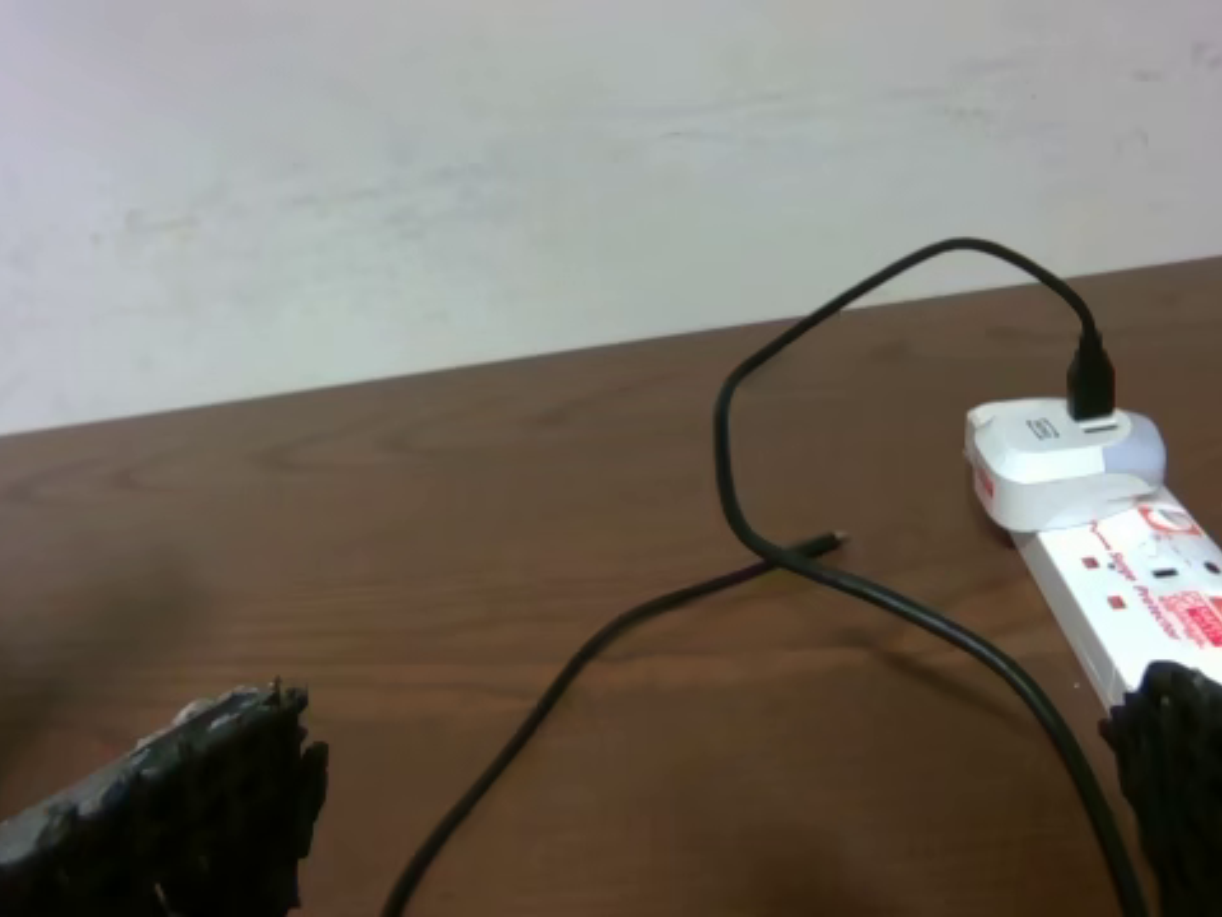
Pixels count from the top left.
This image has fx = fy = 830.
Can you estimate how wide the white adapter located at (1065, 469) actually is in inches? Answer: 2.0 inches
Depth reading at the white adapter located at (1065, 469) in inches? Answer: 12.4 inches
